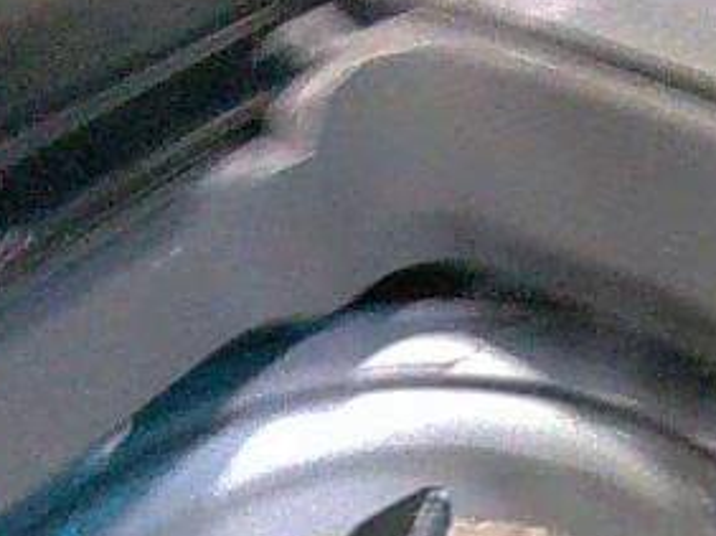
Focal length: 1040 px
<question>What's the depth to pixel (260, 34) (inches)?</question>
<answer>15.1 inches.</answer>
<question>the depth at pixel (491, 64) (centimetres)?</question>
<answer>35.8 centimetres.</answer>
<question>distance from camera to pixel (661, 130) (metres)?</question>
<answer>0.329 metres.</answer>
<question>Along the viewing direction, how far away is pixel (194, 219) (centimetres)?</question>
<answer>36.2 centimetres.</answer>
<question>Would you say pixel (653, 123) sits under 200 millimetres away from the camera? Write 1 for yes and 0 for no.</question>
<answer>0</answer>
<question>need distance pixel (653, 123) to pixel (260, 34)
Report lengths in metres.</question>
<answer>0.143 metres.</answer>
